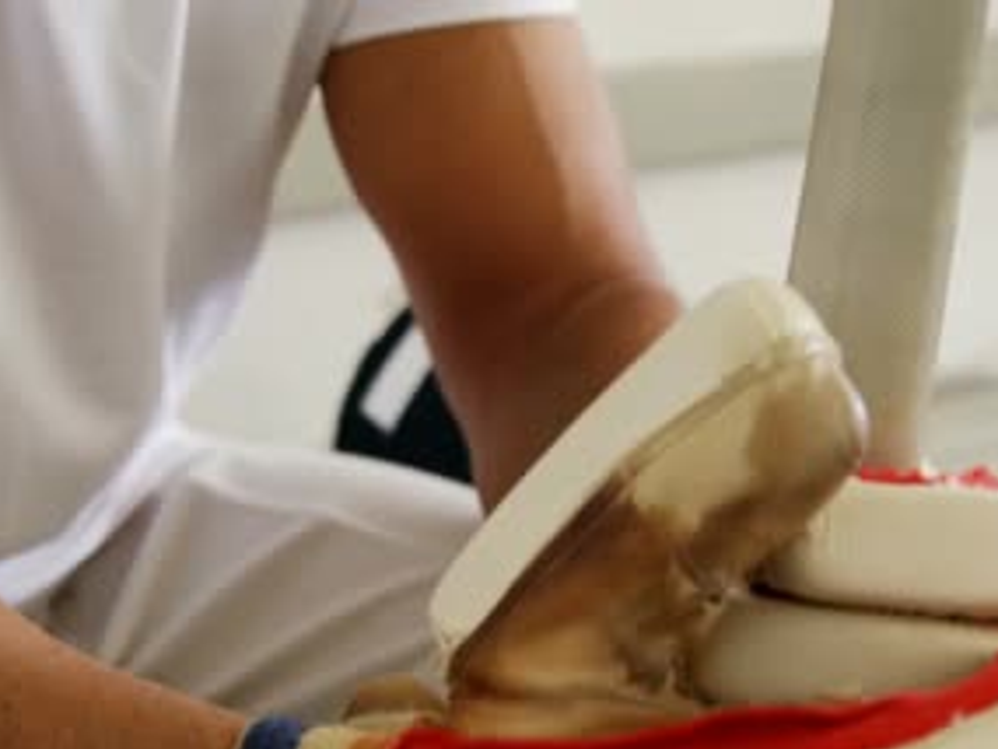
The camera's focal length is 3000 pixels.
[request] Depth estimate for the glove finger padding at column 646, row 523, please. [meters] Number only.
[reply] 0.754
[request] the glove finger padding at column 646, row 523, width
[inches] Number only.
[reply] 2.3
